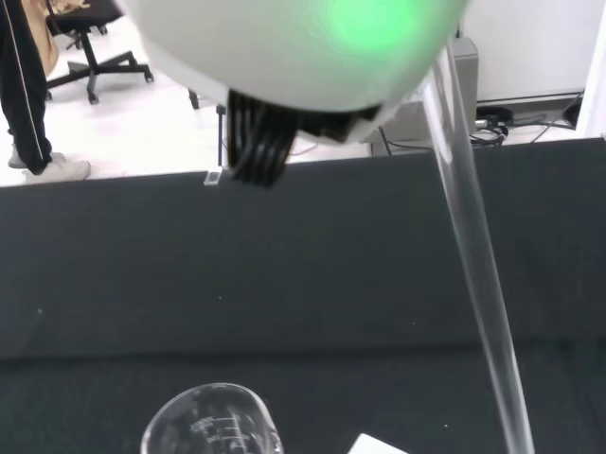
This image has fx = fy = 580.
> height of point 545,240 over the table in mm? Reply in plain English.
Point 545,240 is 0 millimeters above the table.
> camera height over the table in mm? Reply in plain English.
The lens's height over the table is 348 millimeters.
